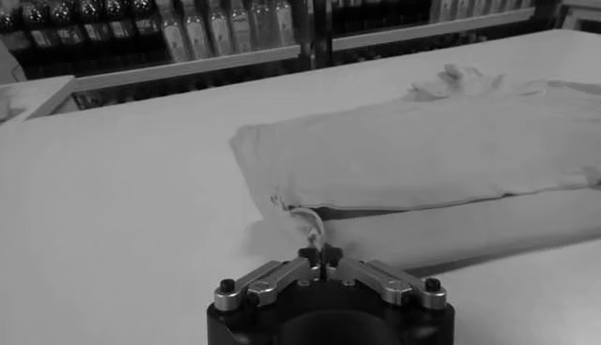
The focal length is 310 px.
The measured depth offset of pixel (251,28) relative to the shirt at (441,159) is 69.8cm.
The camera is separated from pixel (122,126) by 48.7cm.
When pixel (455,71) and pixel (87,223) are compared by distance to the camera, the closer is pixel (87,223).
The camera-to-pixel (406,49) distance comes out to 141.7cm.
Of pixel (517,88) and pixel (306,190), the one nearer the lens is pixel (306,190).
